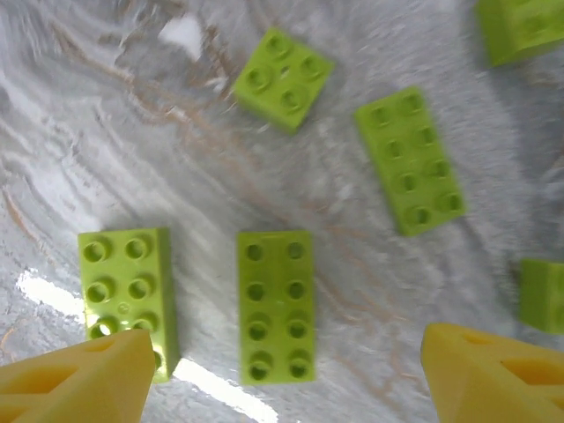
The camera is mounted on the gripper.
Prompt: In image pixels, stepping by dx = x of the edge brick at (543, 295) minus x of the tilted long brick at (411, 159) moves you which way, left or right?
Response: right

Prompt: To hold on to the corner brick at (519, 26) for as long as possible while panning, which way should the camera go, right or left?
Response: right

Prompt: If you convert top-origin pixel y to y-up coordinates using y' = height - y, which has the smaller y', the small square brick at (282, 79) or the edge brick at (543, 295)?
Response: the edge brick

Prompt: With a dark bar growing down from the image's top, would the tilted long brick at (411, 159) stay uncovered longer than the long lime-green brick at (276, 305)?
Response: no

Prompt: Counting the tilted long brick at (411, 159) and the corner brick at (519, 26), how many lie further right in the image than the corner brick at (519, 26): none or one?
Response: none

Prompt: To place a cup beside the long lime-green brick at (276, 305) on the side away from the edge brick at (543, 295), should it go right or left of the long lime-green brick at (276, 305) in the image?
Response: left

